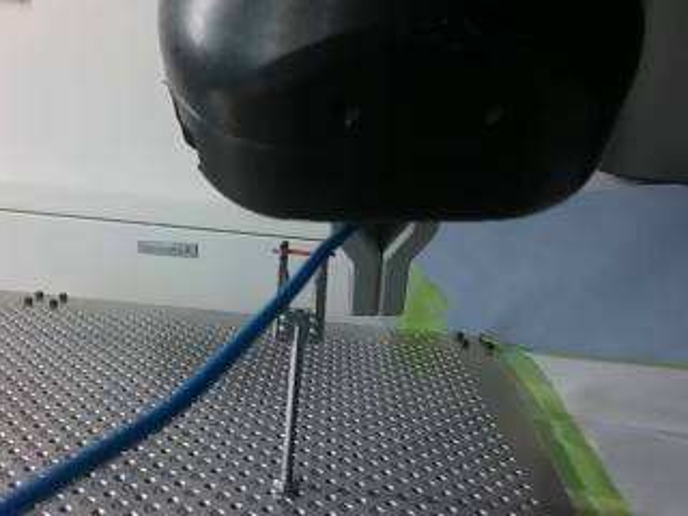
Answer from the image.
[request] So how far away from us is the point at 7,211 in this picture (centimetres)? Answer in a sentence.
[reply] The point at 7,211 appears at a camera distance of 126 cm.
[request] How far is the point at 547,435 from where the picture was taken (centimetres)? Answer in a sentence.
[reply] Along the camera's viewing axis, the point at 547,435 is 56 cm out.
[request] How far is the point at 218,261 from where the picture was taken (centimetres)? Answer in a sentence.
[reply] From where the picture was taken, the point at 218,261 is about 128 cm away.
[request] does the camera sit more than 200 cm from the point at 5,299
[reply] No.
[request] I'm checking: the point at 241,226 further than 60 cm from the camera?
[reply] Yes.
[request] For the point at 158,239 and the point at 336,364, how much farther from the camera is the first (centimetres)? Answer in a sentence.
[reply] Seen from the camera, the point at 158,239 lies further off than the point at 336,364 by about 59 cm.
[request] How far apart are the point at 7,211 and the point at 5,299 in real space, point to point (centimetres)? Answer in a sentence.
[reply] The Euclidean distance from the point at 7,211 to the point at 5,299 measures 55 cm.
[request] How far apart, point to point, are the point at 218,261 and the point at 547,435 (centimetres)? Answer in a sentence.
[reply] Between the point at 218,261 and the point at 547,435, the distance is 84 cm.
